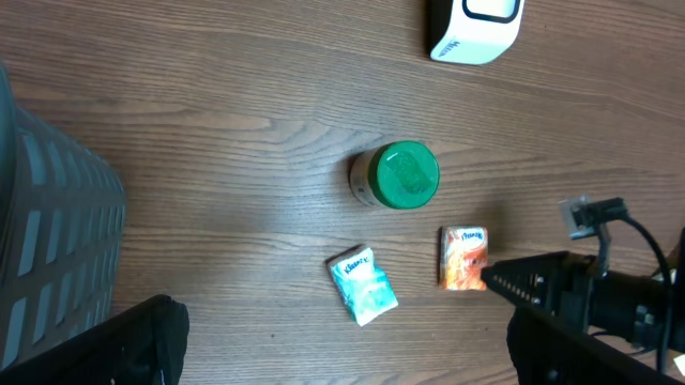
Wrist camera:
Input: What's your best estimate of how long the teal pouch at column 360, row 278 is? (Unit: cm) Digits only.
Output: 7.6
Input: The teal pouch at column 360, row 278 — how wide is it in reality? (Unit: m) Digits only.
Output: 0.052
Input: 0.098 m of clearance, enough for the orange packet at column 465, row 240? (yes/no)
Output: yes
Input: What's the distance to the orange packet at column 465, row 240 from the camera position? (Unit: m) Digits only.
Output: 0.407
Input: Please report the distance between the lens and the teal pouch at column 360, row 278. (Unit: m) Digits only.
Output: 0.369
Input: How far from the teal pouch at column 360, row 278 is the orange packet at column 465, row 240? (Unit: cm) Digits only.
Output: 13.5
